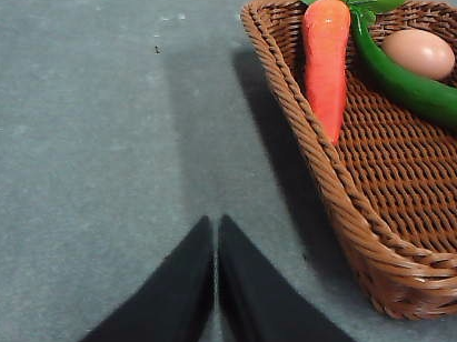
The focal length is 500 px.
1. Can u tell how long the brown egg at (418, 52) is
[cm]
5.8 cm, roughly.
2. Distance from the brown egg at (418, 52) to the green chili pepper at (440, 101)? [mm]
I get 62 mm.
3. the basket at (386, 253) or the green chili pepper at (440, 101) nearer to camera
The basket is nearer.
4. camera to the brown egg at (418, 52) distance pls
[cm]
About 40.7 cm.
